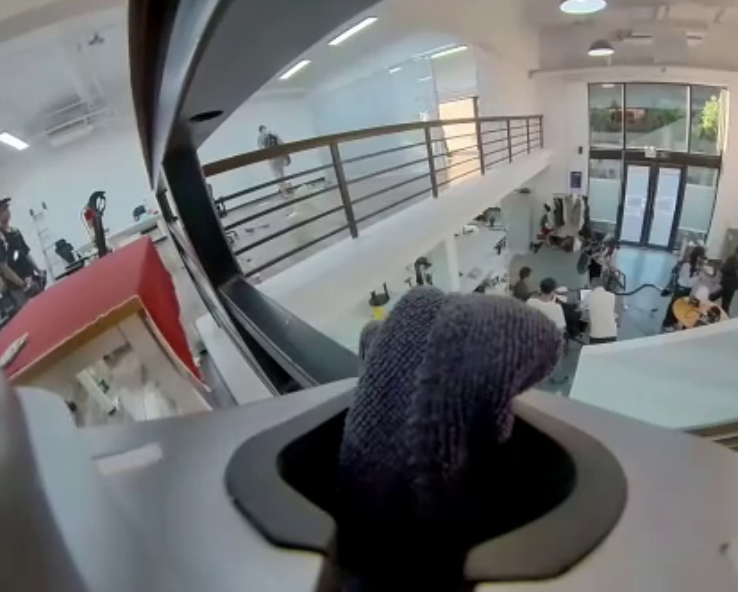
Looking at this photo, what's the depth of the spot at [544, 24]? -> 314 cm
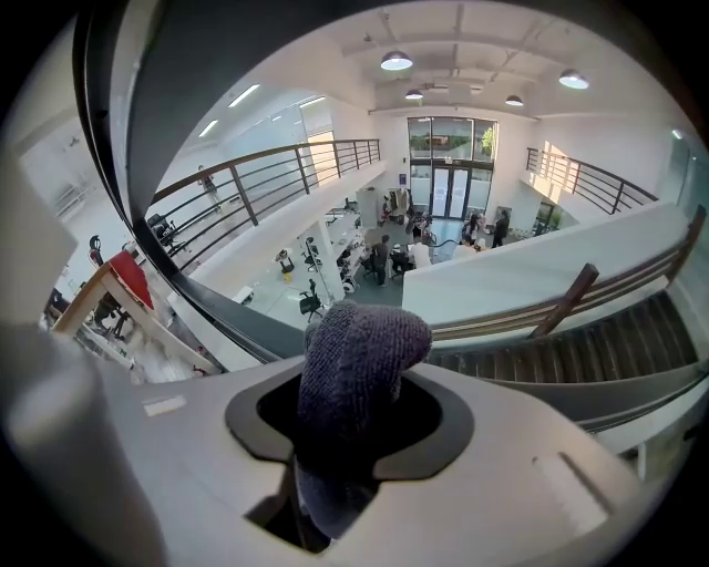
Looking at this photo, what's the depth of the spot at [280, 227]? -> 210 cm
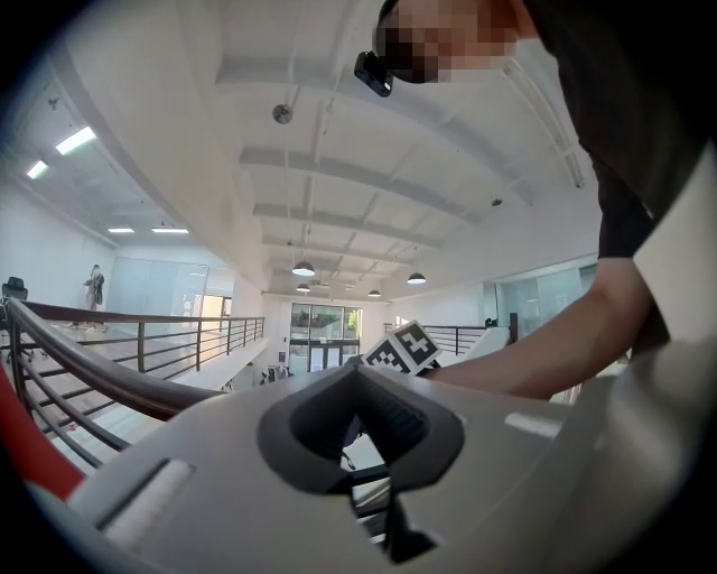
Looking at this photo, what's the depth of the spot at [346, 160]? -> 244 cm
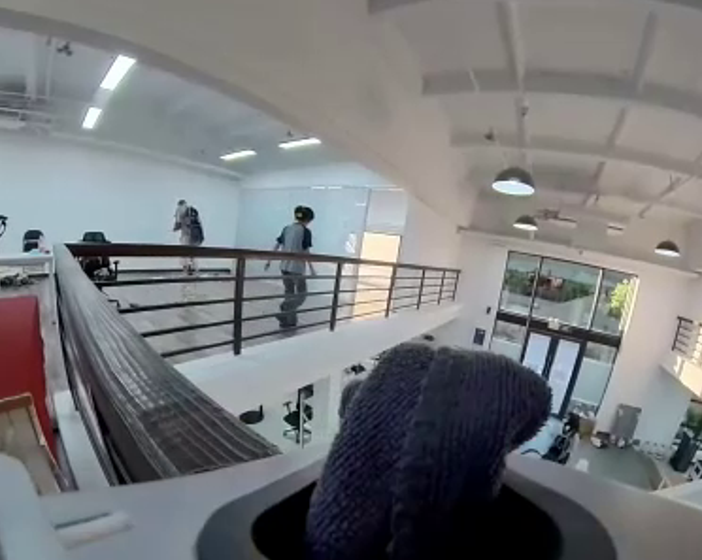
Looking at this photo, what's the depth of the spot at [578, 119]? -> 293 cm
